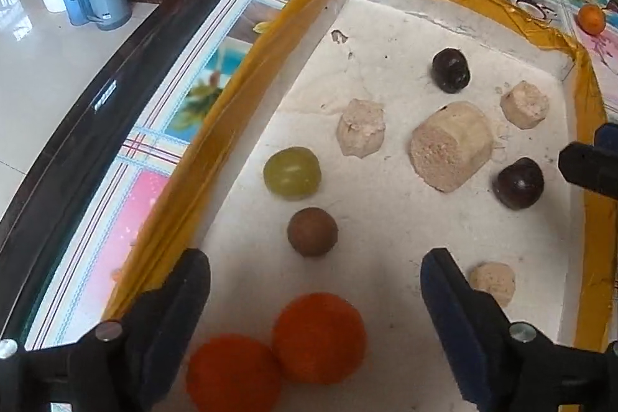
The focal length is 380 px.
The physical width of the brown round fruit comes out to 0.021 metres.
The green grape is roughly 0.025 metres across.
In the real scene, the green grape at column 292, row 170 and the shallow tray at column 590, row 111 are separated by 0.183 metres, point to point.
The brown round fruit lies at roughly 0.150 metres from the camera.
